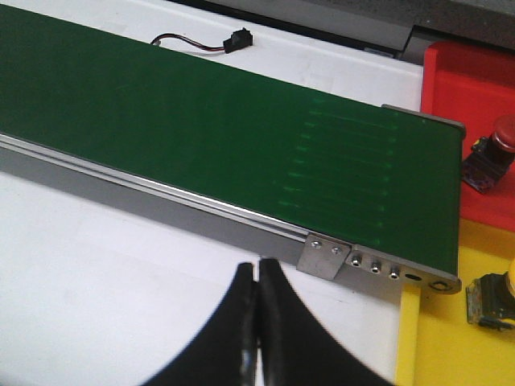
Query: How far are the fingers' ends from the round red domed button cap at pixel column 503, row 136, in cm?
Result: My estimate: 33.0 cm.
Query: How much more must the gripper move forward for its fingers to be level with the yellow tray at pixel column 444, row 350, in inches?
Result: Approx. 6.2 in.
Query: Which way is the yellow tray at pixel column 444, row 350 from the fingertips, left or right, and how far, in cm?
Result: Roughly 14.8 cm right for the yellow tray at pixel column 444, row 350.
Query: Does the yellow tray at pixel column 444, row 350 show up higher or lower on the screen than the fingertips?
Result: In the image, the yellow tray at pixel column 444, row 350 appears lower than the fingertips.
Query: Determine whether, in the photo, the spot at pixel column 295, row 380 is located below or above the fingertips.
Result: The spot at pixel column 295, row 380 appears below the fingertips in the photo.
